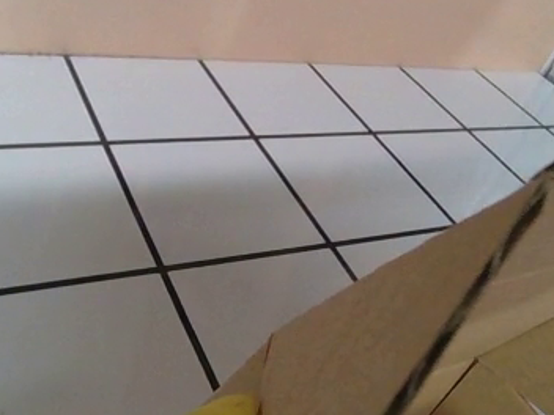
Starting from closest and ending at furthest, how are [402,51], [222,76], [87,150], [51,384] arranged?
[51,384] < [87,150] < [222,76] < [402,51]

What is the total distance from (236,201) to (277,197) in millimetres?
27

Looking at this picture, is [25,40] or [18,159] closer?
[18,159]

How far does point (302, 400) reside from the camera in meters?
0.08

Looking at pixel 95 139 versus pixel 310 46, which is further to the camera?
pixel 310 46

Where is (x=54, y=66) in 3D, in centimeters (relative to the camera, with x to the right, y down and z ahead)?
(-14.5, -9.2, 39.8)

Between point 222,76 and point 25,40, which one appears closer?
point 25,40

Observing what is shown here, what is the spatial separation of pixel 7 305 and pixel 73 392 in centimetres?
4.9

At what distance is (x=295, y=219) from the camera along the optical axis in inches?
13.96

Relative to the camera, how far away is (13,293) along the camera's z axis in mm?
258

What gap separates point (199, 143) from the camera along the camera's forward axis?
1.257ft

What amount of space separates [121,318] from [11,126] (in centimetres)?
14.4

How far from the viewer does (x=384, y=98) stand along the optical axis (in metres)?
0.51

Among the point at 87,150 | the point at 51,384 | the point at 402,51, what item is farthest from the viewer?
the point at 402,51

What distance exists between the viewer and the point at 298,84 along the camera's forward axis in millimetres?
483

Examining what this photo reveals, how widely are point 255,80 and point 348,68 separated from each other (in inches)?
4.14

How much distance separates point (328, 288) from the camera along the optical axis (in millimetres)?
320

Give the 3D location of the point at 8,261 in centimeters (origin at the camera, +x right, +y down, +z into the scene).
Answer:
(-11.9, 2.4, 26.9)

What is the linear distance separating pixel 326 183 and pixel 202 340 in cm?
15.6

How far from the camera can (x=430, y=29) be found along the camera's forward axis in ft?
1.82

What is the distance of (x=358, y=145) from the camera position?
17.35 inches

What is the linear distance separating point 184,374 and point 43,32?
257 mm

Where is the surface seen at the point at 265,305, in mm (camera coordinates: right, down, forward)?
(-6, 47, 298)
